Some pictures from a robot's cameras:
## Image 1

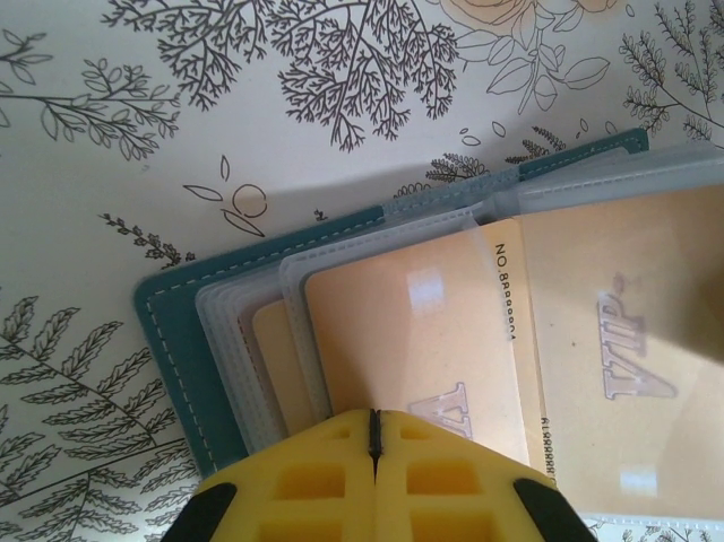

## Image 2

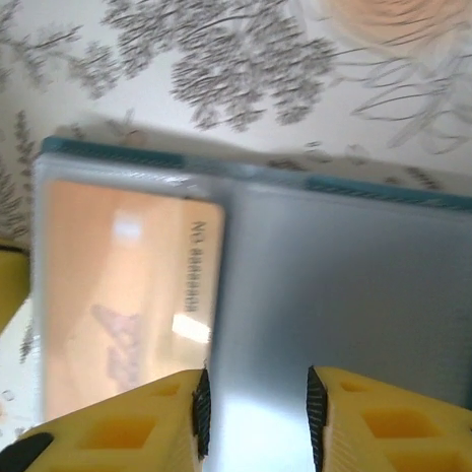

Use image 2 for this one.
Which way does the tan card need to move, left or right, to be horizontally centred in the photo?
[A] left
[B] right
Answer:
[B] right
